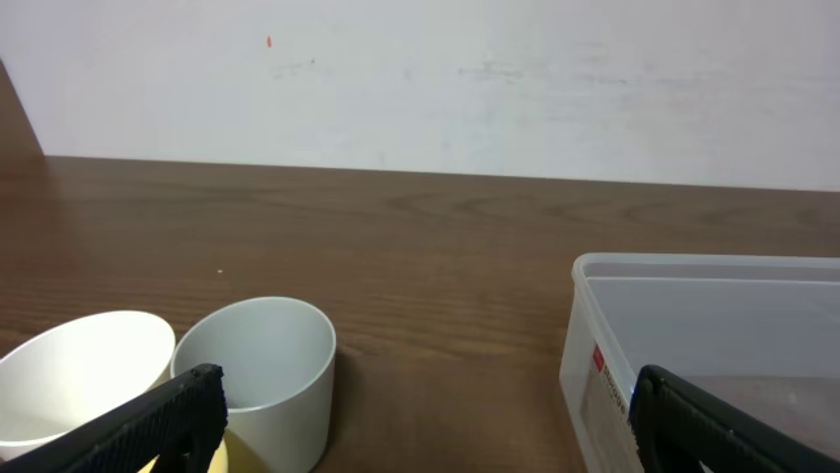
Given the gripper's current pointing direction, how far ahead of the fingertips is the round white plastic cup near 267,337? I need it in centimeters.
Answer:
13 centimeters
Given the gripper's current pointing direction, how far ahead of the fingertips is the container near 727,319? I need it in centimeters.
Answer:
17 centimeters
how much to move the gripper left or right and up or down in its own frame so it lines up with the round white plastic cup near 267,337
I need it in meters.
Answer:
Left by 0.09 meters, down by 0.09 meters
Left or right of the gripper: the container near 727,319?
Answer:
Right
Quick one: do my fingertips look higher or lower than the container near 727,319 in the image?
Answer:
Lower
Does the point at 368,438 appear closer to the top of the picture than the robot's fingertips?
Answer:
No
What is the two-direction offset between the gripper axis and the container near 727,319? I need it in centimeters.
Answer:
Right by 21 centimeters, down by 11 centimeters
